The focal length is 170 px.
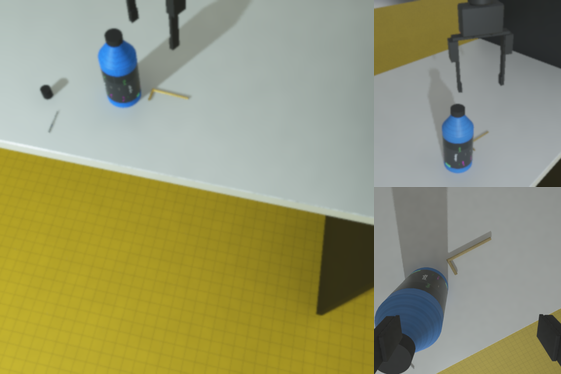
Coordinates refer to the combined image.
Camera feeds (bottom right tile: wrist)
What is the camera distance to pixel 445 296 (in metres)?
0.23

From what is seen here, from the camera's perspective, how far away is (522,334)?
128.8cm

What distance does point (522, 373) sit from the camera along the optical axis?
4.595 ft

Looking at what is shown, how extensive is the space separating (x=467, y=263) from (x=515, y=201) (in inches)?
4.49

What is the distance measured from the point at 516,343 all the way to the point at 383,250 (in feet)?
4.16

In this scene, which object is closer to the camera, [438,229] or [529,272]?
[438,229]

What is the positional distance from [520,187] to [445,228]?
0.398 ft

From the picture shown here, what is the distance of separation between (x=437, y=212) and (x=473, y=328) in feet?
0.66

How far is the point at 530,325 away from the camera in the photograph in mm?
1268

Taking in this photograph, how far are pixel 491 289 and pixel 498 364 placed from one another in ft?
4.15

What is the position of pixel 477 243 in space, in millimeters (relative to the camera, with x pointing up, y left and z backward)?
(58, -15, -266)

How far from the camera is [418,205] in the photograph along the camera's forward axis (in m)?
0.25

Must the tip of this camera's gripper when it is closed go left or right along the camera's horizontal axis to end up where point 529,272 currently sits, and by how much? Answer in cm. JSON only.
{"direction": "right", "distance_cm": 10.0}

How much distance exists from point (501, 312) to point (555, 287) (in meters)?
0.10

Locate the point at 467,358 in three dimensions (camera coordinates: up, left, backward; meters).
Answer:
(-0.599, -0.002, -1.330)

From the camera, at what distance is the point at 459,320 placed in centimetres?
30.6

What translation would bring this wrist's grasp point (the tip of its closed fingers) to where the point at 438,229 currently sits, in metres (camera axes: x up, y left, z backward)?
(0.103, 0.044, -0.151)

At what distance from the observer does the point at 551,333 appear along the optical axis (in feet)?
0.29

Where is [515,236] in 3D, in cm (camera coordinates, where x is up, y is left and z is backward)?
(6.7, -7.4, -26.6)

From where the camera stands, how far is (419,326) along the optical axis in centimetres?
15.6

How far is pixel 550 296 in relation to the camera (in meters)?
0.30
